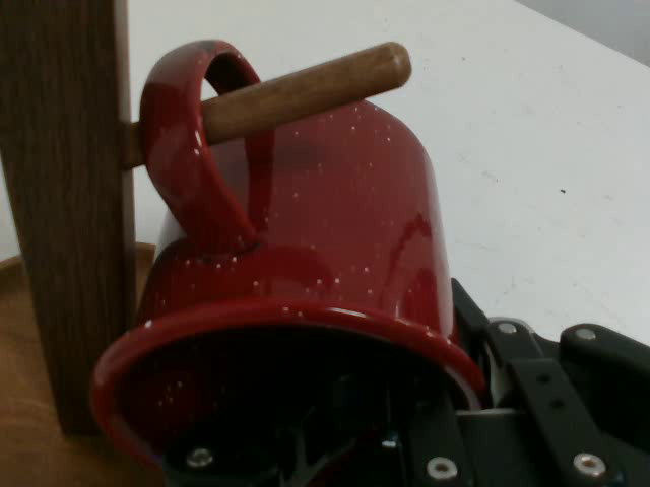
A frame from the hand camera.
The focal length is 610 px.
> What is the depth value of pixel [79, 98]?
111 millimetres
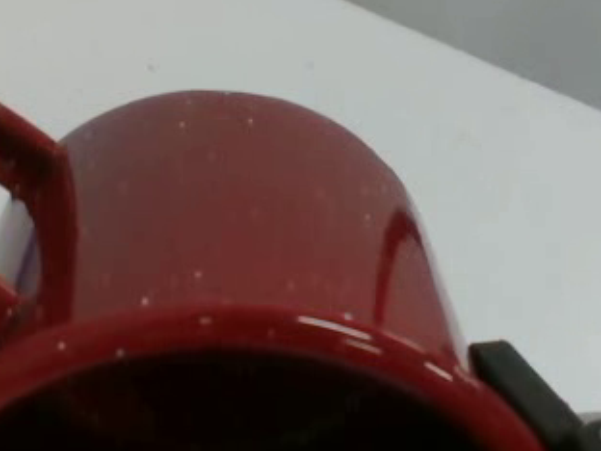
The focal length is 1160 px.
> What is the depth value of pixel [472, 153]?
530 millimetres
